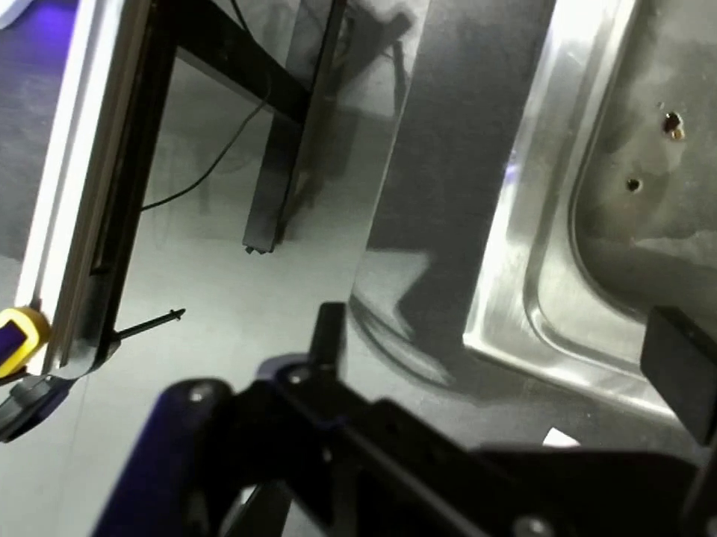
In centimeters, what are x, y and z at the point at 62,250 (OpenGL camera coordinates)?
(-16.7, 1.0, -32.3)

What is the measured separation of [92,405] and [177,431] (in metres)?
1.36

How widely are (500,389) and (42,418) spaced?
1.294 feet

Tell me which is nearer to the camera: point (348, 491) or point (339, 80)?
point (348, 491)

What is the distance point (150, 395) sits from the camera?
1280 millimetres

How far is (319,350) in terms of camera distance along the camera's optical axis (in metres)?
0.13

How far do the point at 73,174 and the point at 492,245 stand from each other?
0.759 ft

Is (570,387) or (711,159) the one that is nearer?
(570,387)

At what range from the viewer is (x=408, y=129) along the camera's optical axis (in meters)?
0.26

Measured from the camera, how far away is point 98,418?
1305 millimetres

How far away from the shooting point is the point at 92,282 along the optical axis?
365mm

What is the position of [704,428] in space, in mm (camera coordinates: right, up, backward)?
(83, -39, -126)

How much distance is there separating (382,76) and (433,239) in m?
0.93

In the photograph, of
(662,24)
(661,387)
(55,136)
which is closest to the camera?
(661,387)

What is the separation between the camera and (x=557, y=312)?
257 mm

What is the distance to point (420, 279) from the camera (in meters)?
0.27

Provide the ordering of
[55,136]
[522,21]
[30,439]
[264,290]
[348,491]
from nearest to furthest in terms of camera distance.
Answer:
[348,491]
[522,21]
[55,136]
[264,290]
[30,439]

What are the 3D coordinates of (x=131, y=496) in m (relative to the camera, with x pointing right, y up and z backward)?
(-0.034, -0.034, -0.085)

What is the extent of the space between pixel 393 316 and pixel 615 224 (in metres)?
0.20

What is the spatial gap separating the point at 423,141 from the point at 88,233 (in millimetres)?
204

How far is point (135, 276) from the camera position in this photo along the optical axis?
1256mm

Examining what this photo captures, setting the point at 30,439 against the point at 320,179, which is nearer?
the point at 320,179

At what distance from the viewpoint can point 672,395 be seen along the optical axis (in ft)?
0.46
